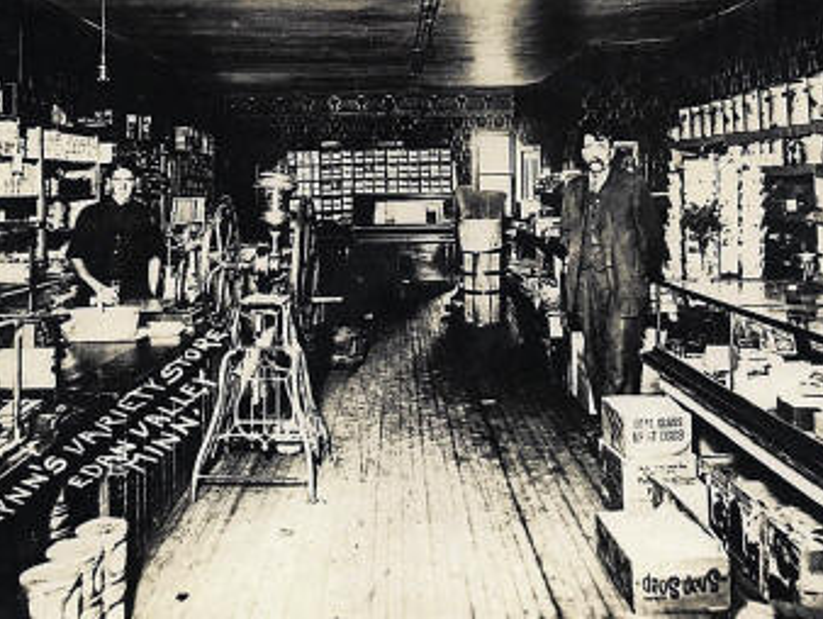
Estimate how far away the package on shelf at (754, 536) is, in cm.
313.1
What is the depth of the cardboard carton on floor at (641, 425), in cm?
364.3
